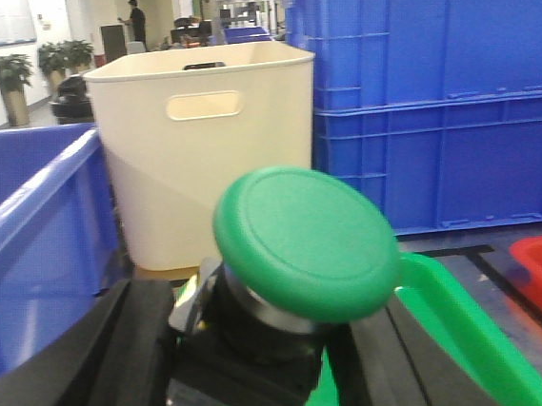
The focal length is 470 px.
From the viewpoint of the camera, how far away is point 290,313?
0.268 feet

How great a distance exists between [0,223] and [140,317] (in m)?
0.24

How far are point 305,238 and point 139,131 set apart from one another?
42.0 cm

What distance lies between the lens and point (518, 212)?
59.8 cm

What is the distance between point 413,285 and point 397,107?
7.64 inches

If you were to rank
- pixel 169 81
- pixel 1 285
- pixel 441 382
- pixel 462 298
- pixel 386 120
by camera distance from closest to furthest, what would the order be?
pixel 441 382
pixel 1 285
pixel 462 298
pixel 169 81
pixel 386 120

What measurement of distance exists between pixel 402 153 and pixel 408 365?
494 mm

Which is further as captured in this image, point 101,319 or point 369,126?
point 369,126

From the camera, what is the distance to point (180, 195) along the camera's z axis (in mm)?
507

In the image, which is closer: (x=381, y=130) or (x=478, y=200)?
(x=381, y=130)

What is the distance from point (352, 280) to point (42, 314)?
35.8 centimetres

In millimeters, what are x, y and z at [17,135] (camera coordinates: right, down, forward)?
(-301, -80, 548)

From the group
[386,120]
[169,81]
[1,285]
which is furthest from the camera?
[386,120]

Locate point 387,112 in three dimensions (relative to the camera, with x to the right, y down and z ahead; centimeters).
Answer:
(13.0, -10.2, 53.1)

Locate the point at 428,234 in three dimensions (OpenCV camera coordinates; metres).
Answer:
(0.195, 0.039, 0.598)

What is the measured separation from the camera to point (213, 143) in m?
0.49

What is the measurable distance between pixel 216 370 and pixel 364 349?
0.105ft

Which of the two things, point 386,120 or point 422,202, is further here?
point 422,202

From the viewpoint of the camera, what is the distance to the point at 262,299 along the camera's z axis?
88 millimetres

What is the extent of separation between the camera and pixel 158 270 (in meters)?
0.55

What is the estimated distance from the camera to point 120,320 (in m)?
0.10

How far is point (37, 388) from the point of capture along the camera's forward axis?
69 millimetres

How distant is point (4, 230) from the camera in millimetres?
288
